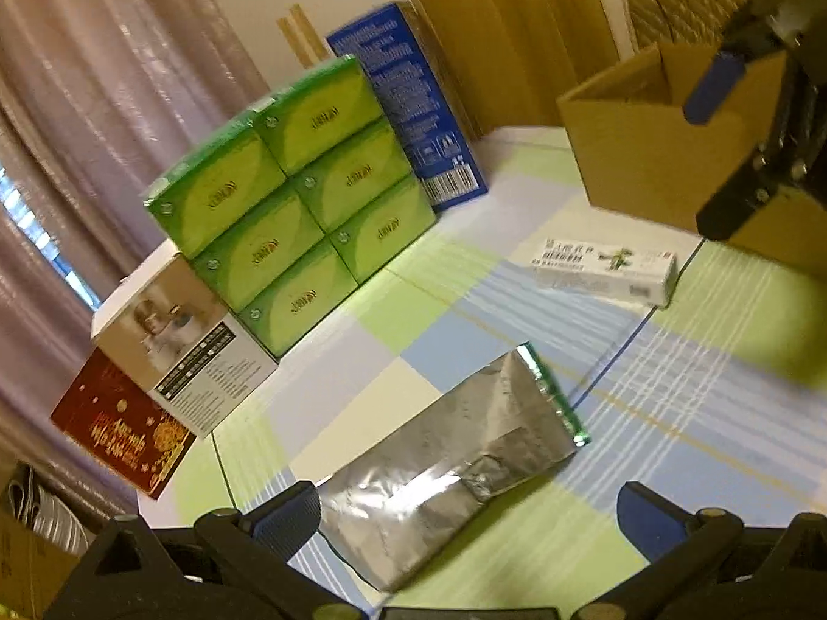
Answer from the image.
Operator: please estimate depth for the cardboard box
Robot: Roughly 0.314 m
Operator: At what distance from the camera does the crinkled silver foil pouch appear?
Robot: Roughly 0.254 m
Operator: Give me a length estimate for the crinkled silver foil pouch.
Robot: Roughly 0.181 m
Operator: How far do you reckon the small white carton near (608, 271) is from the cardboard box near (656, 146)?
Robot: Roughly 0.117 m
